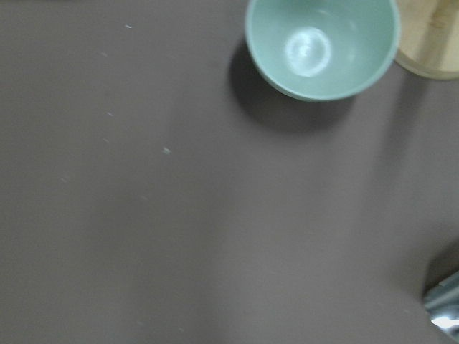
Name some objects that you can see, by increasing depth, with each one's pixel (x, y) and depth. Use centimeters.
1. light green bowl: [308, 50], 36.8 cm
2. round wooden board: [429, 47], 37.2 cm

